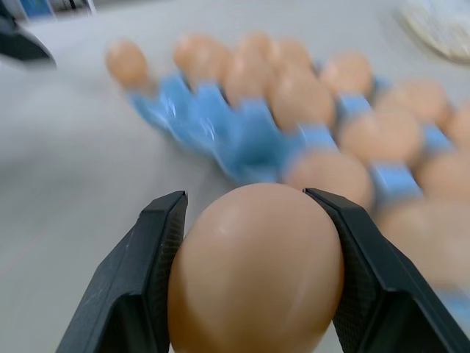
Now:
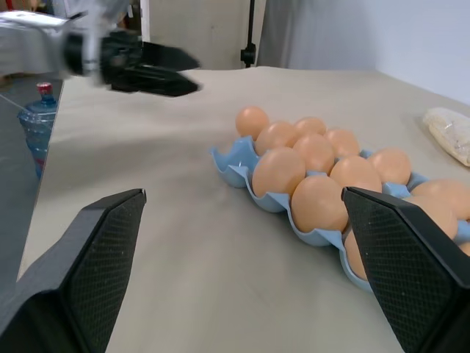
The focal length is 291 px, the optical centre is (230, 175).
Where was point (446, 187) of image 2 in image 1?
[412, 90]
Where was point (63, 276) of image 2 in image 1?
on the gripper
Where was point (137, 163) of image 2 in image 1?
[58, 129]
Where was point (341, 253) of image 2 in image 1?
hidden
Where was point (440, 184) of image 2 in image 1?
[405, 88]
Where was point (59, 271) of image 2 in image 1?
on the gripper
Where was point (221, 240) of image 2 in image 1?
hidden
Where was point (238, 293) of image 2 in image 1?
hidden
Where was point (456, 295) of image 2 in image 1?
on the gripper
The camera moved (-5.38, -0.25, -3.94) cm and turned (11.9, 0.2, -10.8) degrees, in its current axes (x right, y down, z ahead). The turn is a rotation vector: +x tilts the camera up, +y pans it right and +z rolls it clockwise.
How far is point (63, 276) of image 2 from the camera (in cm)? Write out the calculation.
Same point in image 1: it moves with the camera, so can't triangulate
Depth by eye ≈ 5.7 cm
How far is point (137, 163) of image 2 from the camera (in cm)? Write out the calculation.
Same point in image 1: (58, 129)
Lens distortion: small
Corrected for the turn = (58, 129) rotated by (-11.9, -0.2, 10.8) degrees = (66, 159)
Disparity in x = 66 - 137 = -71 px
Pixels from centre = 66 - 230 = -164 px
Depth = (focal length · move right - pixels from centre · move ahead) / disparity = (291 · (-5.38) - (-164) · (-3.94)) / (-71) = (-1565.58 - 646.16) / (-71) = -2211.74 / (-71) = 31.2 cm
